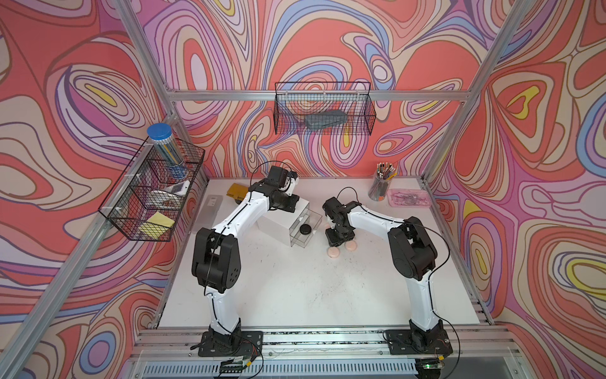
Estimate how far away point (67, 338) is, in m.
0.537
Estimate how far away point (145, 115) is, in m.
0.813
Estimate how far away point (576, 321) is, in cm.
57.1
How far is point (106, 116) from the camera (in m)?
0.651
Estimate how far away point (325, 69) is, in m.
0.866
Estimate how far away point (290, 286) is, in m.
0.872
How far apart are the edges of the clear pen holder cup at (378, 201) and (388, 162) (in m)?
0.191
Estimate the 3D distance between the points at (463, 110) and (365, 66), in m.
0.457
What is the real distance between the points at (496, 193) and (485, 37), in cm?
53.0
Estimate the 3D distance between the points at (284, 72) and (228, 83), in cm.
22.3
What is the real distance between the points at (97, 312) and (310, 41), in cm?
103.9
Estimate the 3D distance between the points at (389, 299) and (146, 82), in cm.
116.6
